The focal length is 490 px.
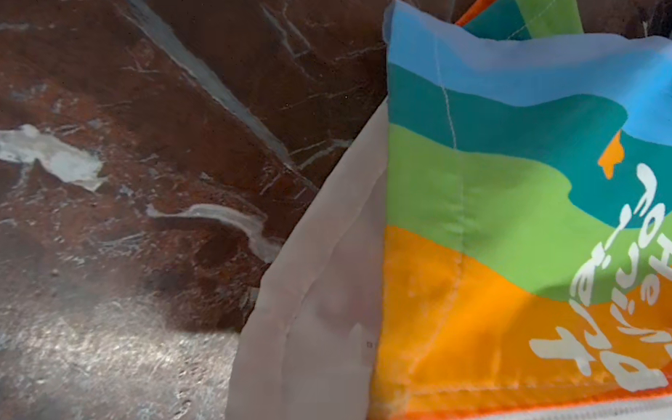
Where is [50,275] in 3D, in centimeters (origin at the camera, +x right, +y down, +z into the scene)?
(-9.9, 2.1, 17.7)

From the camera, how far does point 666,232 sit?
250 millimetres

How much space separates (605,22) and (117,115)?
272mm

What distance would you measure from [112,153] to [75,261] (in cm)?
3.8

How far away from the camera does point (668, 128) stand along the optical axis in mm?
238

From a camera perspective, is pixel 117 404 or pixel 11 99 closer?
pixel 11 99

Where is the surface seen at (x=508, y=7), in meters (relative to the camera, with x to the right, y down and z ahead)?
(0.084, -0.091, 0.227)

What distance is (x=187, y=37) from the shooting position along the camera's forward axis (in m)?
0.177

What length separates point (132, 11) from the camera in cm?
16.7

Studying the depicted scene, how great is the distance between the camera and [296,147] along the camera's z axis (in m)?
0.208

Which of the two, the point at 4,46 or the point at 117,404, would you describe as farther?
the point at 117,404

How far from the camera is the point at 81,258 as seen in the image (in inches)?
7.11

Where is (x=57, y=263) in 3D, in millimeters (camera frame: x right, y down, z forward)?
(-96, 17, 178)

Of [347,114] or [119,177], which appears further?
[347,114]

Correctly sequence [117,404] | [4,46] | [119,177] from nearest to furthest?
1. [4,46]
2. [119,177]
3. [117,404]

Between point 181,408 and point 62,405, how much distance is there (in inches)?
1.75

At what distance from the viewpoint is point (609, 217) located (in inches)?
8.82

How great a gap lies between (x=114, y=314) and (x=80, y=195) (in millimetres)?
45

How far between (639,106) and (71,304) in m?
0.257

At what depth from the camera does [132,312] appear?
0.194 metres

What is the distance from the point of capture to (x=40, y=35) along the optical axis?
15.7cm

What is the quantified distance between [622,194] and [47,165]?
0.240 meters

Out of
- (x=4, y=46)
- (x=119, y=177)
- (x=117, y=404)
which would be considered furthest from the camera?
(x=117, y=404)
